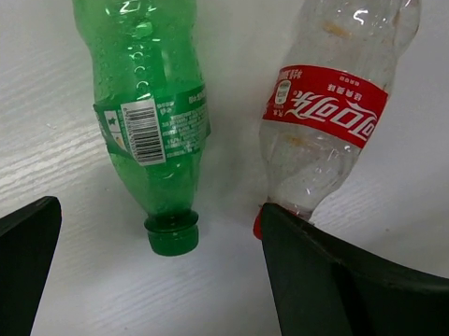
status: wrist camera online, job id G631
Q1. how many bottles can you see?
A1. there are two bottles.

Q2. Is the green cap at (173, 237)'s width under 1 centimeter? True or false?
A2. False.

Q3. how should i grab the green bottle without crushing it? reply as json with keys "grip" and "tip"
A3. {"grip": "light, across the body", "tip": "close slowly, since the thin plastic can dent easily"}

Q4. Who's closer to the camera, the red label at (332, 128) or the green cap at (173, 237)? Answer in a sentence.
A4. The closer one is the red label.

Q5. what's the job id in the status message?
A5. it's G631

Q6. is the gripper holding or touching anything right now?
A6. it doesn't look like it's holding anything, though the right finger partly covers the red cap so i can't tell if it's touching it.

